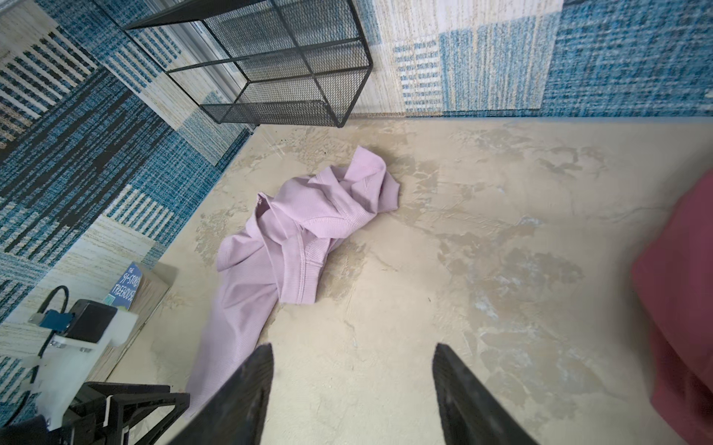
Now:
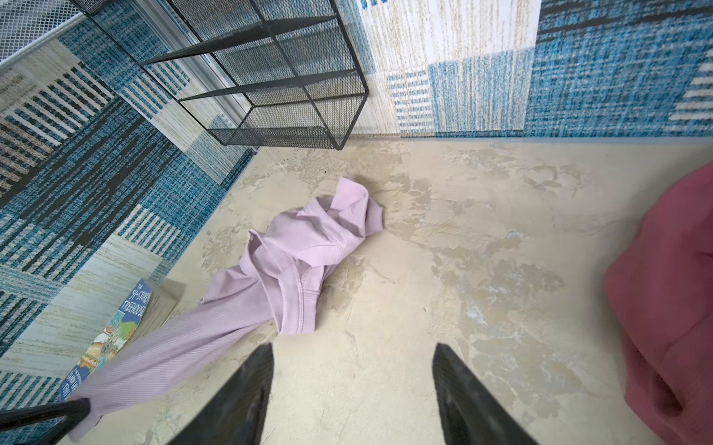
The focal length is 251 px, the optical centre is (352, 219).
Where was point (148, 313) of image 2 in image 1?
[138, 298]
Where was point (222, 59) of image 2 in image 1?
[215, 28]
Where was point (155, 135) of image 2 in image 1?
[144, 111]
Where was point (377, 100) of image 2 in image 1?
[382, 75]
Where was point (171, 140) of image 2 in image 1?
[161, 117]
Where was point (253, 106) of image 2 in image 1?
[249, 81]
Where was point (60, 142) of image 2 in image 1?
[40, 115]
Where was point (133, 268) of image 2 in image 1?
[124, 251]
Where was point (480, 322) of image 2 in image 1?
[490, 314]
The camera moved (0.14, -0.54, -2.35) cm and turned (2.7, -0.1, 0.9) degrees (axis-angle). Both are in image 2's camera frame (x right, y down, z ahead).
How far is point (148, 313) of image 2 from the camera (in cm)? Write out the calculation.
Same point in image 1: (138, 298)
Lens distortion: small
Without the rotation = (138, 298) rotated by (-2.7, 0.1, -0.9) degrees = (137, 315)
Shift in x = 137 - 148 = -11 px
Pixels from centre = 137 - 352 = -215 px
Depth = (focal length * move right - pixels from centre * move ahead) / shift = (251 * 0.14 - (-215) * (-2.35)) / (-11) = (35.14 - 505.25) / (-11) = -470.11 / (-11) = 42.7 cm
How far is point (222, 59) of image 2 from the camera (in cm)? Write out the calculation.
Same point in image 1: (215, 28)
Lens distortion: small, but non-square pixels can throw off triangulation
Depth: about 51.7 cm
